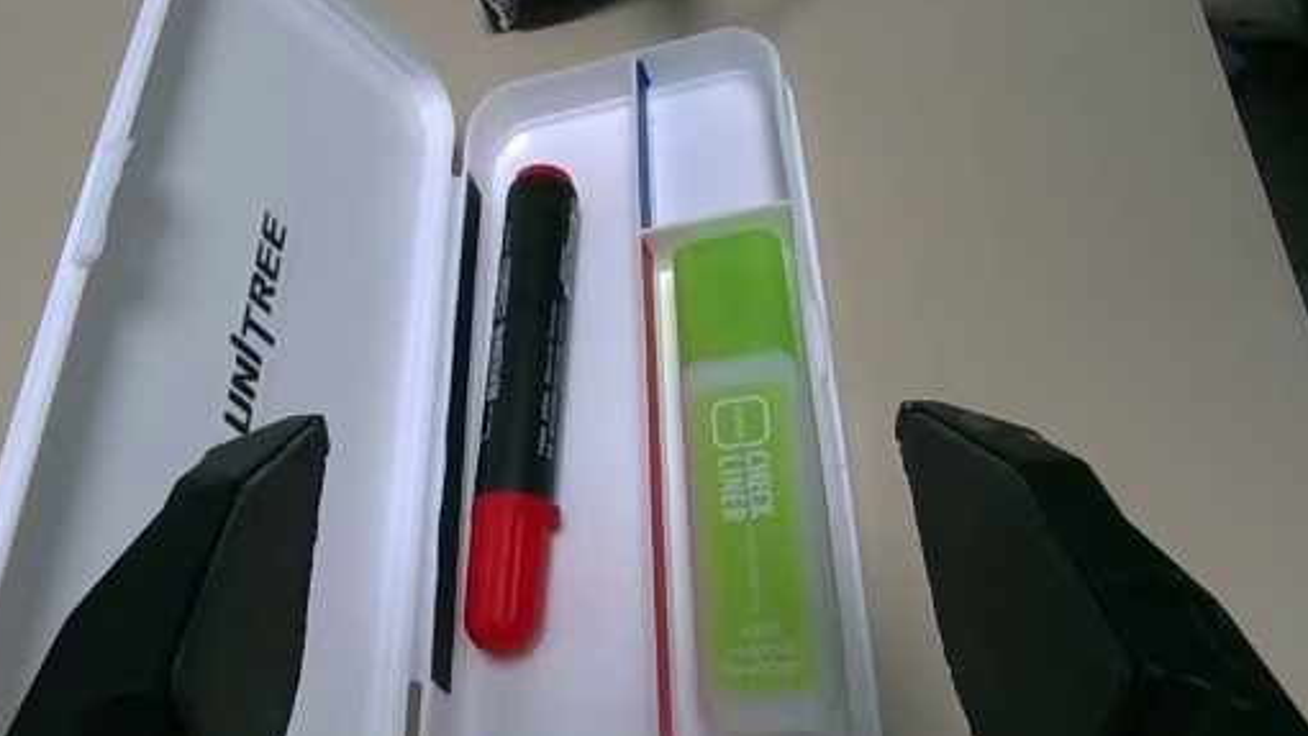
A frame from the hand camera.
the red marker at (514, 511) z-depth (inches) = 8.3
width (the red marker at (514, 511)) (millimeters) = 16
